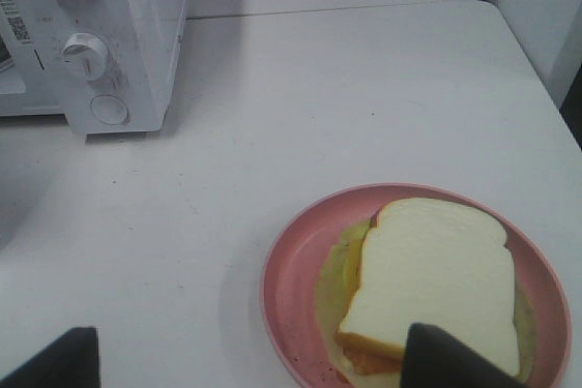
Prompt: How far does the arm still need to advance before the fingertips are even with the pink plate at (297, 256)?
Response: Around 28.1 centimetres

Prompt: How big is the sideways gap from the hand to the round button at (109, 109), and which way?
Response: Left: 12.8 centimetres

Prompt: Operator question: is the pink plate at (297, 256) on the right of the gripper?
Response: Yep

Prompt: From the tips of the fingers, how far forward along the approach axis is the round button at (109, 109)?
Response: Around 41.3 centimetres

